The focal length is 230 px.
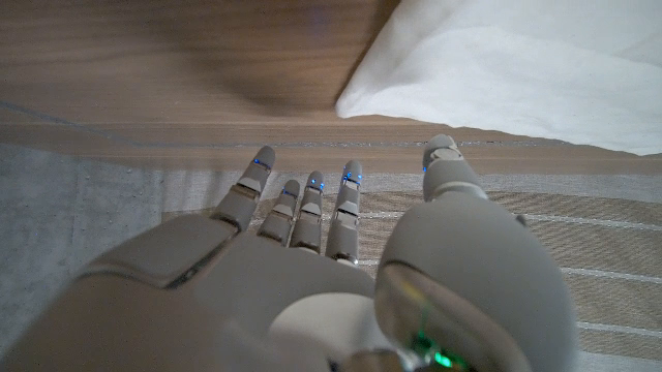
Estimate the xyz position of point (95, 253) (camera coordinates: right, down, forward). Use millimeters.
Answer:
(-509, 117, 488)

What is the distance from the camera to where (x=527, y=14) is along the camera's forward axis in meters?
0.10

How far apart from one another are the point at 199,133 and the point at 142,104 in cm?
8.0

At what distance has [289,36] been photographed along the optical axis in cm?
12.2

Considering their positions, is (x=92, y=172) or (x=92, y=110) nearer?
(x=92, y=110)

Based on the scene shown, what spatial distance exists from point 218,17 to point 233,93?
78 mm

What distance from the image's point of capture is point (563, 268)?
0.52 m

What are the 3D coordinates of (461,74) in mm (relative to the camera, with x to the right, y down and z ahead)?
(81, -71, 148)

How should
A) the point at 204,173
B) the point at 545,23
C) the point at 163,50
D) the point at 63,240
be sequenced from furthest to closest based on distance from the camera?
1. the point at 204,173
2. the point at 63,240
3. the point at 163,50
4. the point at 545,23

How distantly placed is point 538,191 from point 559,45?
55.1cm

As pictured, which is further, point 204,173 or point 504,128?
point 204,173

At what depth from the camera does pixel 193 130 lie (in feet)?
0.91

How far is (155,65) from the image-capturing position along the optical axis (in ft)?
0.49

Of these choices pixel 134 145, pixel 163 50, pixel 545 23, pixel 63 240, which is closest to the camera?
pixel 545 23

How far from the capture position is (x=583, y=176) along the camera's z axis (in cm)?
53.2

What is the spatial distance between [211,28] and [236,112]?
0.11m

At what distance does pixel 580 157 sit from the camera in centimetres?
37.3

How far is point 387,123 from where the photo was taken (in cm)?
24.2

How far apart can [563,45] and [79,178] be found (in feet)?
2.34

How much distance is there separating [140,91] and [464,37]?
0.23m

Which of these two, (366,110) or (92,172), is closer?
(366,110)

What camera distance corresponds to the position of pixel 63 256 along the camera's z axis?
434 millimetres

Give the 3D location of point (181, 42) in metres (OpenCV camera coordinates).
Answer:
(-0.085, -0.078, 0.127)
